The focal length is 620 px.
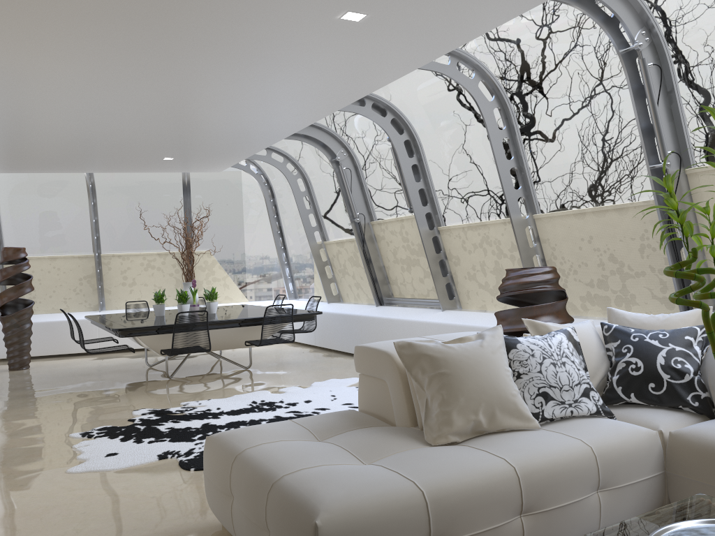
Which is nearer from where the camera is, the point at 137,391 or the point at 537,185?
the point at 537,185

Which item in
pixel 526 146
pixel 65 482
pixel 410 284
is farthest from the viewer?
pixel 410 284

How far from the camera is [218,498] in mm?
2999

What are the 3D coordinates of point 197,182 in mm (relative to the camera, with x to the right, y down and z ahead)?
(-2819, -1505, 10893)

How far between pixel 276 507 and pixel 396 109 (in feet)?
18.2

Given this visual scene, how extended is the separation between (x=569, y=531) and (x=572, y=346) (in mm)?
1027

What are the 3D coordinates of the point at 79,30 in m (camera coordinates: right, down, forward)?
(-1.79, -1.53, 3.97)

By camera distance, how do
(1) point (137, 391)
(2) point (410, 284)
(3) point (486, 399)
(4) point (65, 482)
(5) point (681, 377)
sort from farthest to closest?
(2) point (410, 284) → (1) point (137, 391) → (4) point (65, 482) → (5) point (681, 377) → (3) point (486, 399)

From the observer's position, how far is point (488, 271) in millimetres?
6894

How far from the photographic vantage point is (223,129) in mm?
6904

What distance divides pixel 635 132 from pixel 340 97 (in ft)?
8.48

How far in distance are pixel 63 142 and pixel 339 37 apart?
4.36 m

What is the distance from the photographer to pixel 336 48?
451 cm

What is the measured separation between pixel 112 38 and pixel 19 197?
7.31 metres

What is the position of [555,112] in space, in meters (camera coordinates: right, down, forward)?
(1.76, -1.38, 5.51)

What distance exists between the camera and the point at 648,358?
3306 millimetres

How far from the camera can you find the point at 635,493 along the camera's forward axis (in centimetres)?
283

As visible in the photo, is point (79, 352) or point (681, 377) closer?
point (681, 377)

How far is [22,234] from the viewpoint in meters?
10.4

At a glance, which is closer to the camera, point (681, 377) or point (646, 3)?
point (681, 377)

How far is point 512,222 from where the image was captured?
598 centimetres

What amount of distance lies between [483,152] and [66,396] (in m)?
5.31

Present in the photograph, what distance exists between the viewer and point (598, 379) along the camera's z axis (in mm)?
3424
